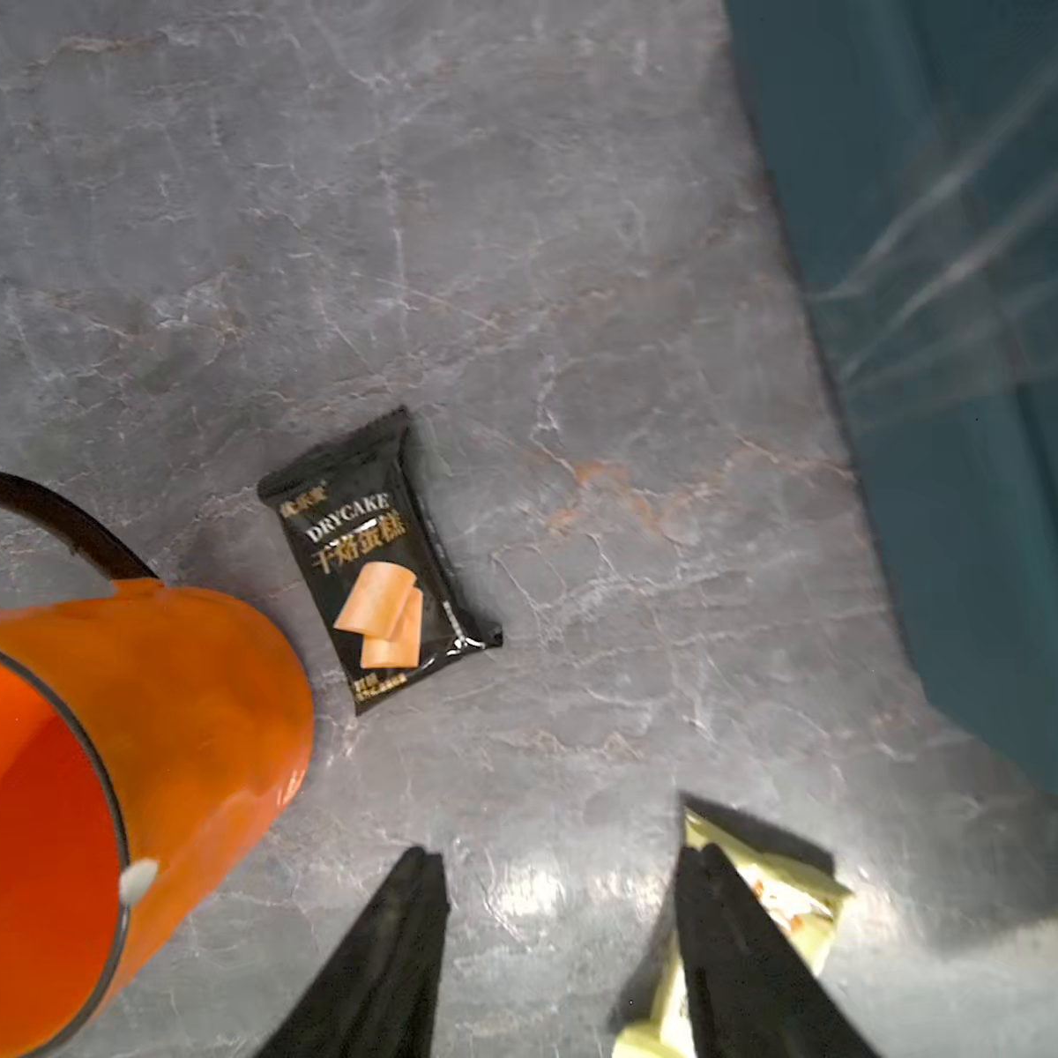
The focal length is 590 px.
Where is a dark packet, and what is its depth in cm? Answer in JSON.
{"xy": [403, 626], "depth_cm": 18.4}
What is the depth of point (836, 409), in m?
0.18
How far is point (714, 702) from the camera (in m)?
0.19
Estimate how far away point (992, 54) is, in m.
0.08
